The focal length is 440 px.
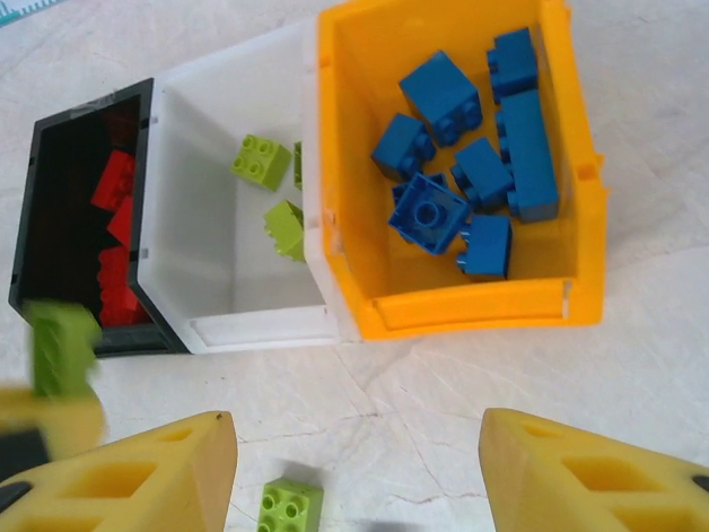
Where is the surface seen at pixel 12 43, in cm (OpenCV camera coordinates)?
(-41.2, -26.8, 52.6)

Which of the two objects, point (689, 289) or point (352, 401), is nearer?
point (689, 289)

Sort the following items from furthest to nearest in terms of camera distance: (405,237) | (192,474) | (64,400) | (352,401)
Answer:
1. (352,401)
2. (405,237)
3. (64,400)
4. (192,474)

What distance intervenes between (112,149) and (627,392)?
1.298 ft

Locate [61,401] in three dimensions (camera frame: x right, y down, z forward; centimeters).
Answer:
(-11.5, 5.3, 17.1)

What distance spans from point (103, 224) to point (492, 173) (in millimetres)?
311

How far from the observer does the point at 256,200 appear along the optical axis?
33.2 centimetres

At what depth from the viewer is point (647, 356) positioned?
221 mm

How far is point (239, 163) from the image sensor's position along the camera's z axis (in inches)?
12.63

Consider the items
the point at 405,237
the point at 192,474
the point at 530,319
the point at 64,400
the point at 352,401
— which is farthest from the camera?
the point at 352,401

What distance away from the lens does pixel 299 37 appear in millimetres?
251

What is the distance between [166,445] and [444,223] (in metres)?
0.187

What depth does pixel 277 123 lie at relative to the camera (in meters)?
0.332

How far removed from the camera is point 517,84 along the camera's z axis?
0.802 feet

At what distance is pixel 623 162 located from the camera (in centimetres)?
24.4

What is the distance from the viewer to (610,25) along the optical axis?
0.262 m

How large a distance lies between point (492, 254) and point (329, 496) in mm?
174

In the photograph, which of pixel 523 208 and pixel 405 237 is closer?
pixel 523 208

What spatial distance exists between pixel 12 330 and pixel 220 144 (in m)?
0.284

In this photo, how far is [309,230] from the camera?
219mm

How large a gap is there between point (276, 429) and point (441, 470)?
11.0cm

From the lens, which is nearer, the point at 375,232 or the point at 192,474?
the point at 192,474

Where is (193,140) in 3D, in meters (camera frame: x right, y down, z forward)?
(-0.111, -0.086, 0.303)
